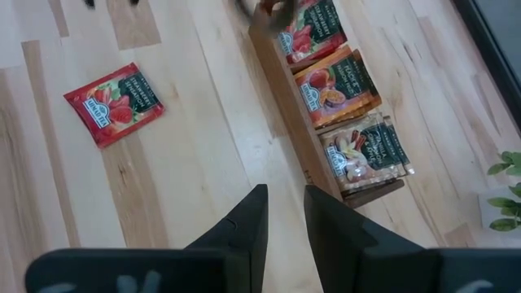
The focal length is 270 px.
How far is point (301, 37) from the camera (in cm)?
29.2
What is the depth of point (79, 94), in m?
0.265
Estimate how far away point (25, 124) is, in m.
0.250
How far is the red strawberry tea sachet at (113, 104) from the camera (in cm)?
26.3
